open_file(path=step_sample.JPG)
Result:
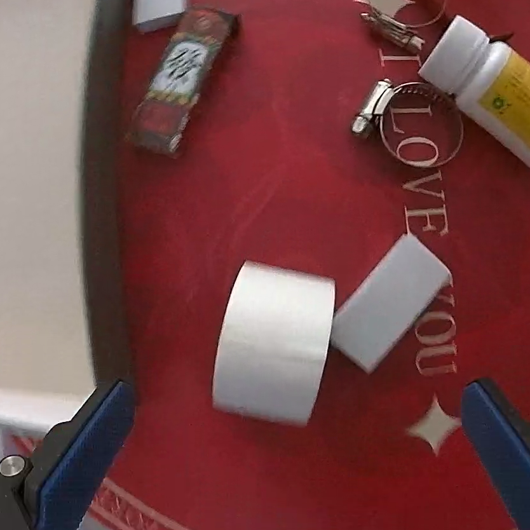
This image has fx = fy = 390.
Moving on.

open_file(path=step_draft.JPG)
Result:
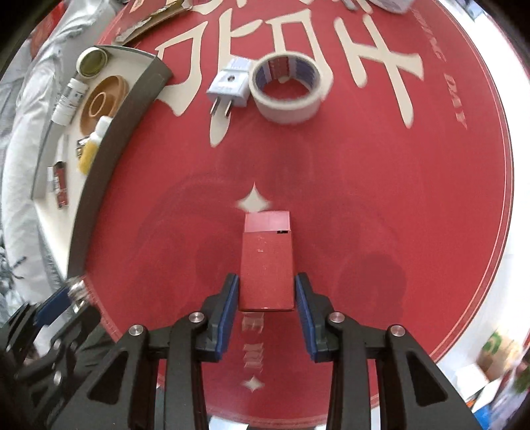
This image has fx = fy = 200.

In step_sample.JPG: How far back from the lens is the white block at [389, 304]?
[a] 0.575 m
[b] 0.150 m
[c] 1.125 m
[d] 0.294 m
[b] 0.150 m
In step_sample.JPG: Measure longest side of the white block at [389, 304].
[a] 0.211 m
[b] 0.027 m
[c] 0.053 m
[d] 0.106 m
[c] 0.053 m
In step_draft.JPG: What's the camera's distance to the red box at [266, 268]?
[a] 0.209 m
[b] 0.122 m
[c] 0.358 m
[b] 0.122 m
